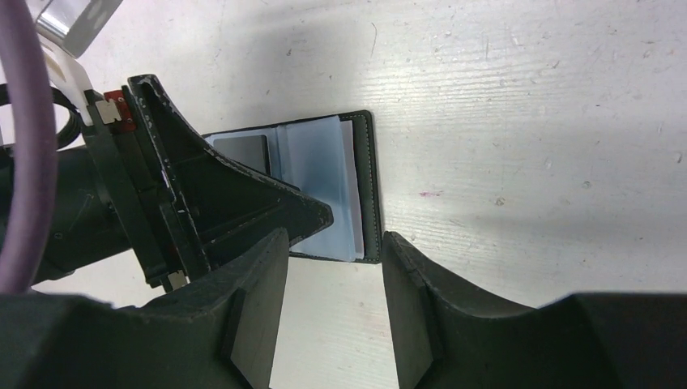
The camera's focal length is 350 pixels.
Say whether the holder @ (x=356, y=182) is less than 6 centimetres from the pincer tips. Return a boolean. false
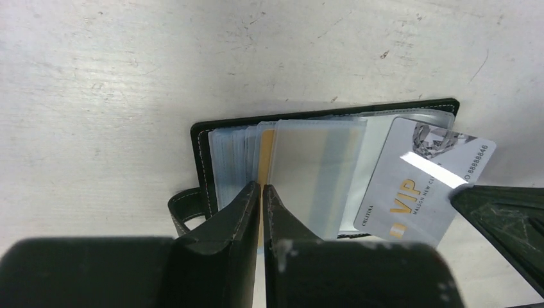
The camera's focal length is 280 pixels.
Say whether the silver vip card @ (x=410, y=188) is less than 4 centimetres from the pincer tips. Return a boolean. false
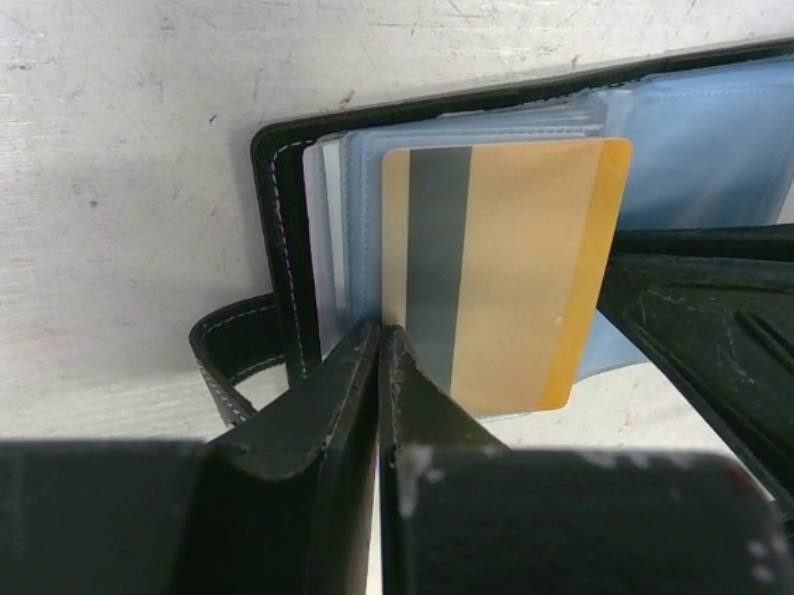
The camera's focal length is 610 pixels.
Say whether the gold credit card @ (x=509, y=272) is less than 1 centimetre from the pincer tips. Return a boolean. false
